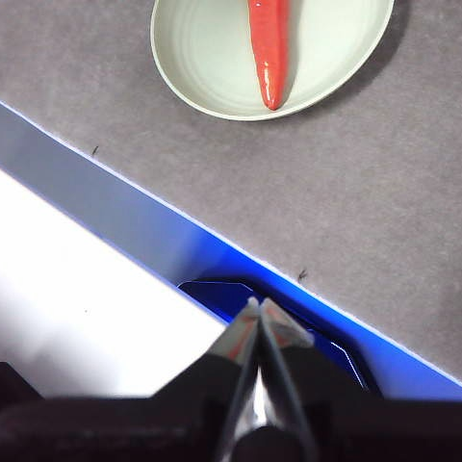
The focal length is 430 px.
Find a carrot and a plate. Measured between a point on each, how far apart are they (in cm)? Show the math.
Carrot: at (273, 79), depth ~ 33.4 cm
Plate: at (202, 53), depth ~ 37.8 cm
Offset in the image plane ~ 7.1 cm
Depth offset = 37.8 - 33.4 = 4.4 cm
Total distance = sqrt(offset in the image plane**2 + depth offset**2) = sqrt(7.1**2 + 4.4**2) = 8.4 cm
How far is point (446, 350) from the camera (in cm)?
27.9
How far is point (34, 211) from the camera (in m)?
0.40
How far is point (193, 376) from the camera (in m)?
0.09
